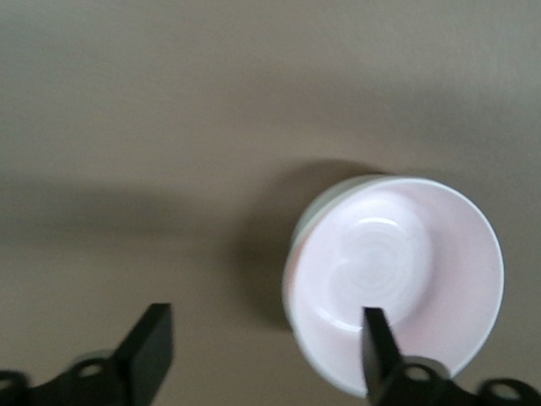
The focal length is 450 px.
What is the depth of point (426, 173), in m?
0.274
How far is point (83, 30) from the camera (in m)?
0.228
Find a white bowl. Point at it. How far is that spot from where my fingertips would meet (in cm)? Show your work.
Where the fingertips would meet: pixel (266, 343), depth ≈ 16.4 cm
White bowl: pixel (403, 246), depth ≈ 26.7 cm
Forward = object depth - fingertip depth = 26.7 - 16.4 = 10.3 cm
Right of the fingertips ≈ 7.5 cm
Down from the fingertips ≈ -1.9 cm
Distance = √(forward² + right² + down²) = √(10.3² + 7.5² + (-1.9)²) = 12.9 cm
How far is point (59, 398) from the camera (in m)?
0.110
